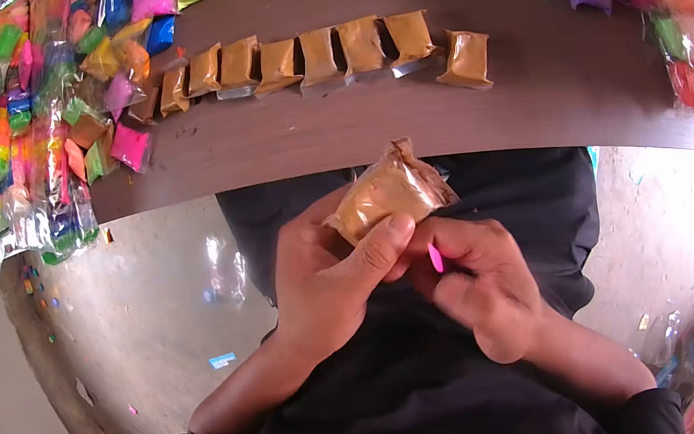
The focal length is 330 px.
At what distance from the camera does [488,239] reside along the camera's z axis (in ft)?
0.585

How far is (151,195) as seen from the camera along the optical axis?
386 millimetres

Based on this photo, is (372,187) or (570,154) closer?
(372,187)

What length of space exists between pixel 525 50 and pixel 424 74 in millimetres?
116

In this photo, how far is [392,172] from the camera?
0.185 meters

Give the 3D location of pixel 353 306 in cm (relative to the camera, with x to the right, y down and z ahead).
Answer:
(0.4, 5.3, 18.7)

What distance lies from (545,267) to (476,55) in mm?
268

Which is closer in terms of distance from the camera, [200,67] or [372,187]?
[372,187]

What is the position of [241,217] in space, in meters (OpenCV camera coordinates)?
(-0.158, -0.002, 0.468)

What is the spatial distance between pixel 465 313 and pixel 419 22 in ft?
0.835

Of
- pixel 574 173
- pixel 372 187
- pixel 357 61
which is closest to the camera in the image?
pixel 372 187

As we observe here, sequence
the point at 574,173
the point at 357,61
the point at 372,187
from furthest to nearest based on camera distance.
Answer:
the point at 574,173, the point at 357,61, the point at 372,187

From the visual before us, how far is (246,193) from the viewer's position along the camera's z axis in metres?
0.450

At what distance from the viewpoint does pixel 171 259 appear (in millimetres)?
1190

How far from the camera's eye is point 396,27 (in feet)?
0.867

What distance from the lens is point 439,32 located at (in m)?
0.282

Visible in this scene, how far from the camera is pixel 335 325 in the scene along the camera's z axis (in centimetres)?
19.1

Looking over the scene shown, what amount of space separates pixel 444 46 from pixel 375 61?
73 mm

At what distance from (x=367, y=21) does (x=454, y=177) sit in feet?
0.793

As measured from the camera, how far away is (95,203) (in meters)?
0.416

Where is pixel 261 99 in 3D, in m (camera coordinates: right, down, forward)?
(-0.090, -0.128, 0.328)

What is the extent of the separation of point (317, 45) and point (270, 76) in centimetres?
5.6
